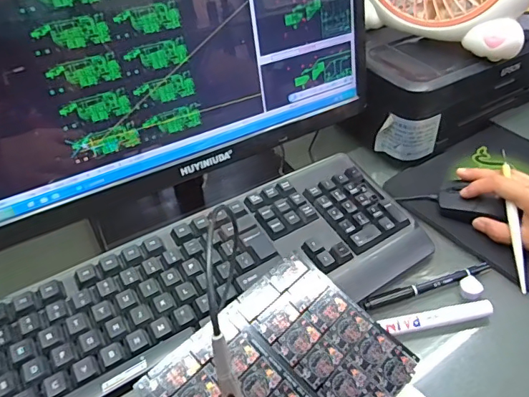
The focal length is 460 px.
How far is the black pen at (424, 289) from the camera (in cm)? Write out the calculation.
Edge pixels: (361, 305), (488, 267)
True size parallel to the image plane ≈ 13.0 cm
Size in pixels = √((488 - 361)² + (305 - 267)²) = 133 px
Depth = focal length · true size / size in pixels = 460 · 13.0 / 133 = 45.0 cm
